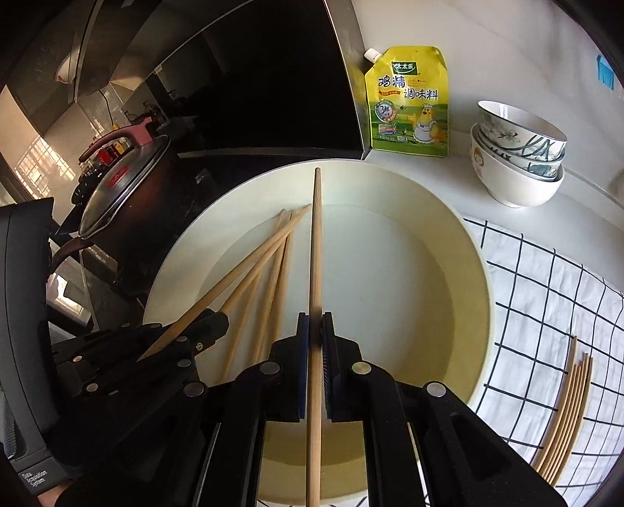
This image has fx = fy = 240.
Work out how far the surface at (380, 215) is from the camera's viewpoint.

The estimated depth of the surface at (380, 215) from the camera is 9.3 inches.

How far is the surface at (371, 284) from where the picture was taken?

The camera sees the surface at (371, 284) at a depth of 8.1 inches.

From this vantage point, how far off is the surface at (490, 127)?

The surface at (490, 127) has a depth from the camera of 6.4 inches.

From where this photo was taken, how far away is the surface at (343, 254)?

The scene depth at the surface at (343, 254) is 9.0 inches.

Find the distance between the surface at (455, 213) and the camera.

The depth of the surface at (455, 213) is 6.0 inches.

